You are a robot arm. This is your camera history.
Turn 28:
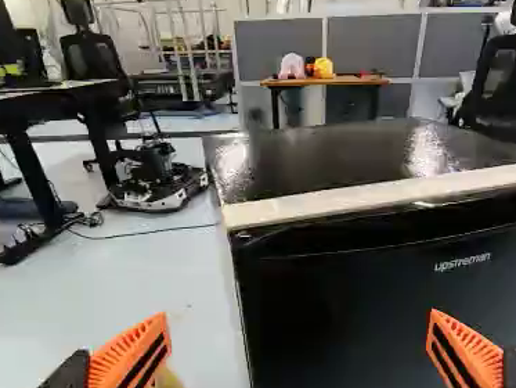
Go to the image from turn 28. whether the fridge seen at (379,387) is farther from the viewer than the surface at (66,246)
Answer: no
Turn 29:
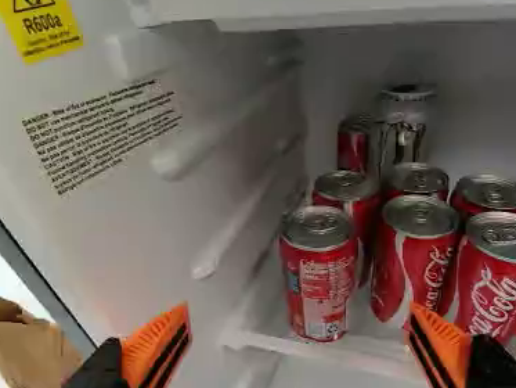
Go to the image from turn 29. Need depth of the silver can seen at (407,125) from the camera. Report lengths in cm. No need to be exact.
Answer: about 31 cm
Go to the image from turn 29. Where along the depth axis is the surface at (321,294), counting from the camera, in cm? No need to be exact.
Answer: about 22 cm
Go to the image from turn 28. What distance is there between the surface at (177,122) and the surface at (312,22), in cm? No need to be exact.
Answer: about 268 cm
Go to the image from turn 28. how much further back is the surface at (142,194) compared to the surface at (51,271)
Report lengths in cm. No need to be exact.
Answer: about 59 cm
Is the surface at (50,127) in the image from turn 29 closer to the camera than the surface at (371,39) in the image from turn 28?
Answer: yes
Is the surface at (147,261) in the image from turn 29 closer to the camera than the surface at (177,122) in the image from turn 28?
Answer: yes
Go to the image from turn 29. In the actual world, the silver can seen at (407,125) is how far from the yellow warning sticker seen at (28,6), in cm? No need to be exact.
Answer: about 28 cm
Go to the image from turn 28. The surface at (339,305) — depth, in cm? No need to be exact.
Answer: about 30 cm
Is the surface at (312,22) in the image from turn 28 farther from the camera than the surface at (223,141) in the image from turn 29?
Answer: yes
